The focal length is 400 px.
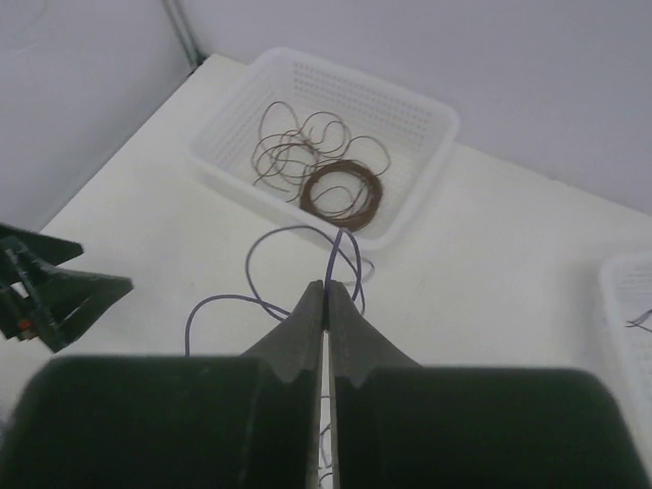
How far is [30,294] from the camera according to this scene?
0.289m

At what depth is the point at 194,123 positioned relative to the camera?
74.4 centimetres

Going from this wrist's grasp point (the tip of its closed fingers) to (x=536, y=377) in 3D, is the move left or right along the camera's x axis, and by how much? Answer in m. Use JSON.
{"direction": "right", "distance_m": 0.019}

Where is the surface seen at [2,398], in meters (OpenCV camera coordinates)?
(-0.447, 0.205, 0.542)

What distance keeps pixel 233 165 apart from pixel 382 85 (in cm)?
27.6

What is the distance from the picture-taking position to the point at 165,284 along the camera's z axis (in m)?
0.600

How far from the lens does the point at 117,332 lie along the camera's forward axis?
0.571 meters

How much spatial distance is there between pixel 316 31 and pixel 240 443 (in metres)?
0.715

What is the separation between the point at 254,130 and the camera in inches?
27.15

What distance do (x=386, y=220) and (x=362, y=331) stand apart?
1.732 feet

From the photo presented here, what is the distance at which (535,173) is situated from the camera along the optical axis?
64.2 centimetres

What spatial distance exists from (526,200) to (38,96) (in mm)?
793

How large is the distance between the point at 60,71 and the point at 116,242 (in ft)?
0.968

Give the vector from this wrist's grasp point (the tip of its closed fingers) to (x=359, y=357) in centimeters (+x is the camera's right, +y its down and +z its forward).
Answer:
(0.8, 0.4, -7.0)

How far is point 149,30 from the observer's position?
0.747m

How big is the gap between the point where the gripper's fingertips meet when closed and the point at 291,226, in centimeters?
48.5

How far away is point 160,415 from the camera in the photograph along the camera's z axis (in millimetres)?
31

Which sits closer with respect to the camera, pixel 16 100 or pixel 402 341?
pixel 402 341

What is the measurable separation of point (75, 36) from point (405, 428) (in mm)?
820

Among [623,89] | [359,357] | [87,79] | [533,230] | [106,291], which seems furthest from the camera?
[87,79]

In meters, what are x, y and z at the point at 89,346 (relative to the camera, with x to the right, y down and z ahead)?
(-0.341, 0.139, 0.564)

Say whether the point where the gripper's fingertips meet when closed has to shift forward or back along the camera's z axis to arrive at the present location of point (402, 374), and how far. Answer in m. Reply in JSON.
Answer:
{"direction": "back", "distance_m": 0.117}

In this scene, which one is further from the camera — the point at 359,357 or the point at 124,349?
the point at 124,349

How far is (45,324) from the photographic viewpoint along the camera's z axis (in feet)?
0.991

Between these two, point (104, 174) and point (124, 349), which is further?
point (104, 174)

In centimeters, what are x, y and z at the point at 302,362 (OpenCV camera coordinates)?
(-0.5, 2.2, 7.7)

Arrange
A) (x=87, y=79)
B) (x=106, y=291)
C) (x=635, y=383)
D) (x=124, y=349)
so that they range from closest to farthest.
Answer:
(x=106, y=291) → (x=635, y=383) → (x=124, y=349) → (x=87, y=79)
